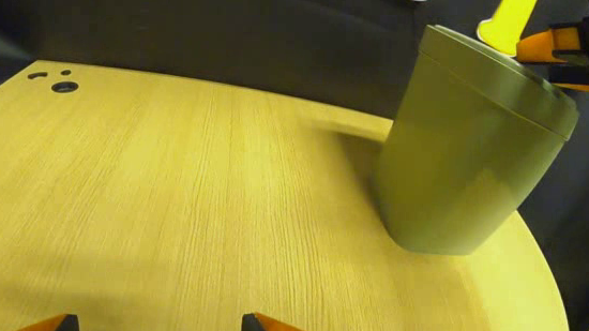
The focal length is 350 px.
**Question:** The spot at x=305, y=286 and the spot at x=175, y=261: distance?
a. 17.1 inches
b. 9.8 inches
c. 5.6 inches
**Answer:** c.

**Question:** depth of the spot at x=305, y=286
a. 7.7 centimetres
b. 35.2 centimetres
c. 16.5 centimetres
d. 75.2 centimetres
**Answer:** b.

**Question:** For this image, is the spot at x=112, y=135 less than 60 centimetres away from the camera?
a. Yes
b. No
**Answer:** a.

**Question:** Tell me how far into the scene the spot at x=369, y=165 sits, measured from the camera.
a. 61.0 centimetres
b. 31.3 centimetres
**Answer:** a.

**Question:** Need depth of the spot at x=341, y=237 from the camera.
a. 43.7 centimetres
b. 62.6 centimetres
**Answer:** a.

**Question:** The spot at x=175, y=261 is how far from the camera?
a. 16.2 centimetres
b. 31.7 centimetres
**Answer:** b.

